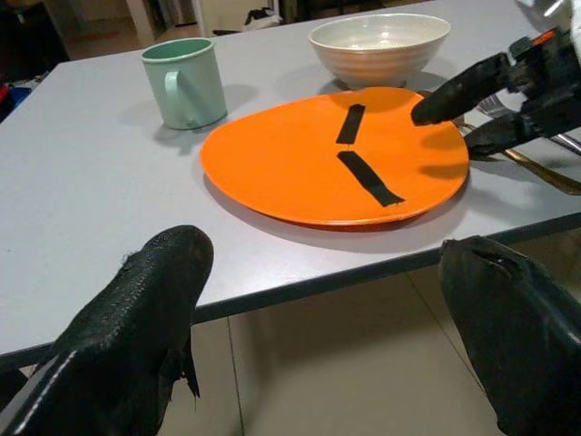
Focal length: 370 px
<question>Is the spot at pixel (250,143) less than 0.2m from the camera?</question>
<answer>no</answer>
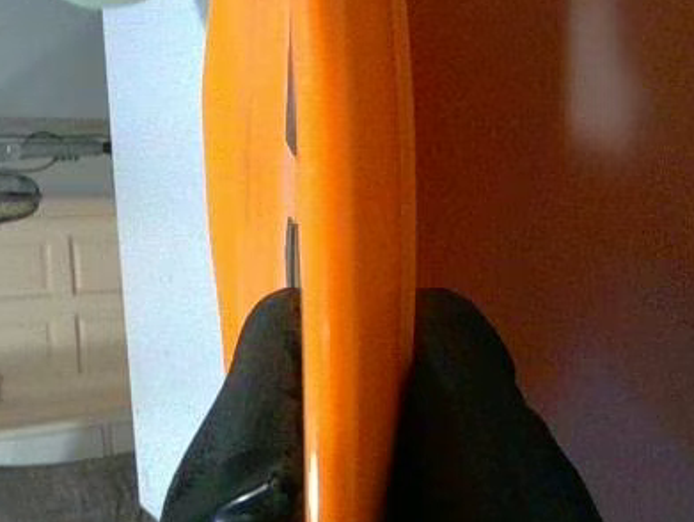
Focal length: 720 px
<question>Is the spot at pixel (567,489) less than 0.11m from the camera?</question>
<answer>yes</answer>
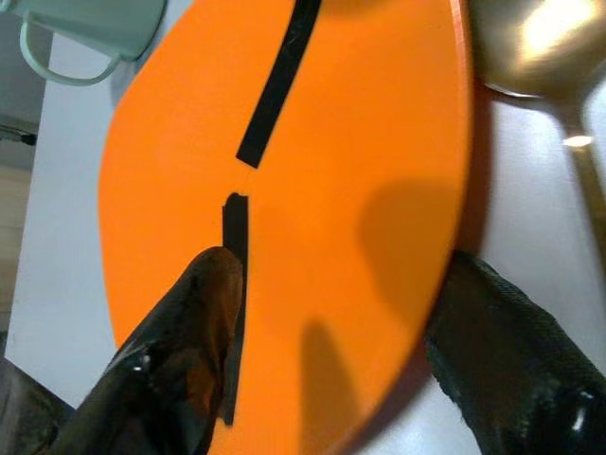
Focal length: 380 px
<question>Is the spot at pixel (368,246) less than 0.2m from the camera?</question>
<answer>yes</answer>
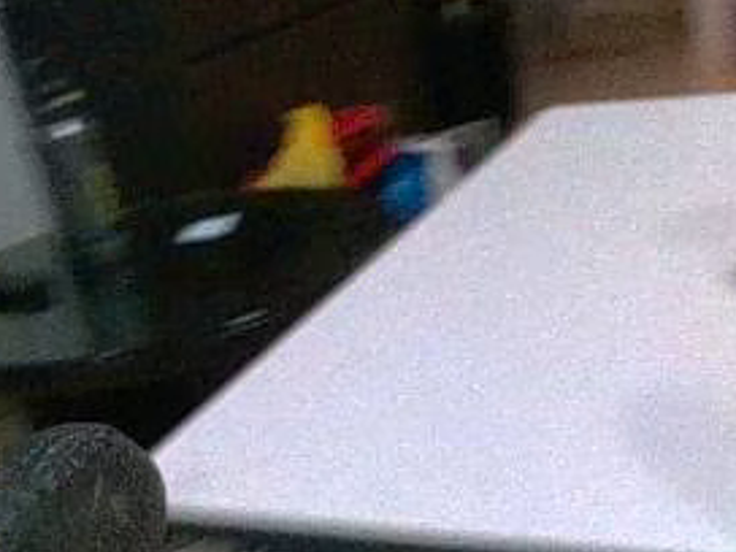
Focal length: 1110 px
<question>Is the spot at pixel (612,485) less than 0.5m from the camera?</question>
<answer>yes</answer>
